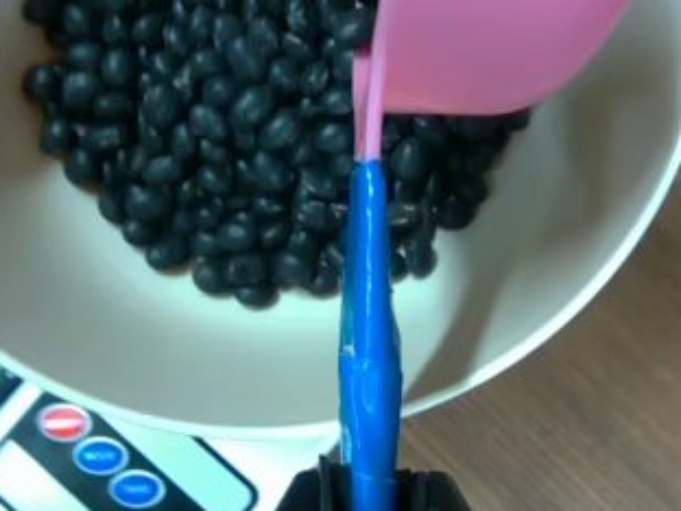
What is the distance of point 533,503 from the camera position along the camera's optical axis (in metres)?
0.23

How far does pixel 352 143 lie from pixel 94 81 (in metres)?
0.07

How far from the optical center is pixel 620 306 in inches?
9.06

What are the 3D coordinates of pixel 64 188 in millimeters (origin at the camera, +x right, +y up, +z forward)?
(-69, 17, 181)

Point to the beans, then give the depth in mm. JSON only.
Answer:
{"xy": [212, 97], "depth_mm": 171}

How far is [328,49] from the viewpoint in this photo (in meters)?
0.17

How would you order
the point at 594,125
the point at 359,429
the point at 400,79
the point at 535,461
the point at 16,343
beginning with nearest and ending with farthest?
the point at 359,429, the point at 400,79, the point at 16,343, the point at 594,125, the point at 535,461

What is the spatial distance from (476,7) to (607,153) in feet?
0.21

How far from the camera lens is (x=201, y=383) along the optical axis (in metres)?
0.14

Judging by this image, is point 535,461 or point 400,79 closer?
point 400,79

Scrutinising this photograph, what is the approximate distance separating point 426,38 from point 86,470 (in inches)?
6.54

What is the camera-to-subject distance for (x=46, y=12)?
17.9 cm

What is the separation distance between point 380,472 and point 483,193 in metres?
0.12

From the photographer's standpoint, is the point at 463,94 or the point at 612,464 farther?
the point at 612,464

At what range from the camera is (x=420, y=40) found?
10.3 centimetres

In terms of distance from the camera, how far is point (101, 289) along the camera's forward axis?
0.17 metres

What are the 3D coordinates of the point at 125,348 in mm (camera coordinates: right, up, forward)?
(-44, -19, 149)

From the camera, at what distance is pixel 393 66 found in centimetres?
10.7
